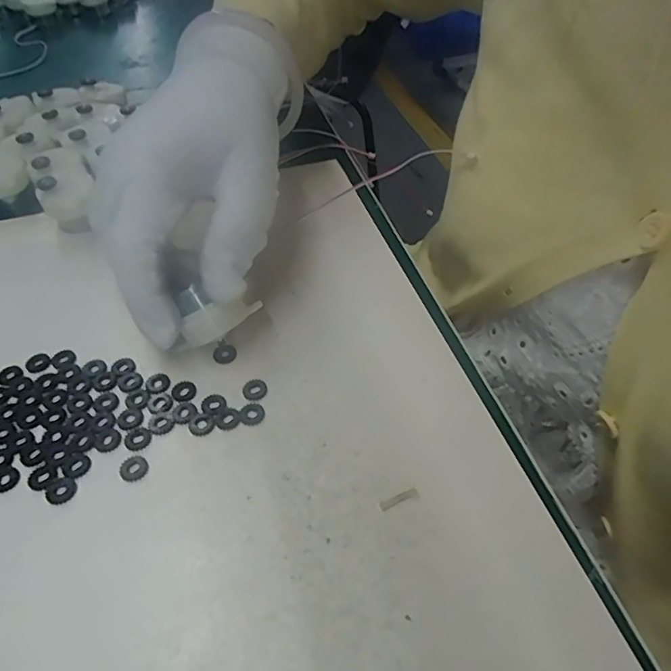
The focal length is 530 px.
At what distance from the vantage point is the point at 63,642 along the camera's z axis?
0.565ft

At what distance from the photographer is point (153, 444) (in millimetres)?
220

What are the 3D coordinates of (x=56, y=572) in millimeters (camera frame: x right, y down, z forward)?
(-98, 84, 186)

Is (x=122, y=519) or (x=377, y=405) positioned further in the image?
(x=377, y=405)

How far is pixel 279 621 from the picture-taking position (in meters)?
0.17

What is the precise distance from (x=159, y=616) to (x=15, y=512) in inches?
2.89

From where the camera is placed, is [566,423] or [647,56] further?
[566,423]

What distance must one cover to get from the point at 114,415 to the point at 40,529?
0.05 meters

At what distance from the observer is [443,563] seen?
0.18 metres

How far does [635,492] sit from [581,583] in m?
0.07

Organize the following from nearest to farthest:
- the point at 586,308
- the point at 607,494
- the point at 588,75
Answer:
the point at 588,75, the point at 586,308, the point at 607,494

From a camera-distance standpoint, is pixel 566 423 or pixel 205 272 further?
pixel 566 423

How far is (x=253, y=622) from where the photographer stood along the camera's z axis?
0.17 metres

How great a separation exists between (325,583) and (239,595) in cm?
3.0

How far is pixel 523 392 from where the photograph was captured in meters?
0.28

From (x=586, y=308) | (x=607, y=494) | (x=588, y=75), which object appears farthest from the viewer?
(x=607, y=494)

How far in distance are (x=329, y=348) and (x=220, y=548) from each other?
0.10m

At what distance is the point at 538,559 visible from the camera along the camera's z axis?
182mm

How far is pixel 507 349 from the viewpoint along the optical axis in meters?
0.28

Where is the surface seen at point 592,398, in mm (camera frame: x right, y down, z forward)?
(114, 28, 235)

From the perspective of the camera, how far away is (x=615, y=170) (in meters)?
0.20

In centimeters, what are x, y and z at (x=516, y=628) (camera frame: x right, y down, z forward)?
(5.8, 9.4, 17.0)

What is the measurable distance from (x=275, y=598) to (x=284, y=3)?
294 mm
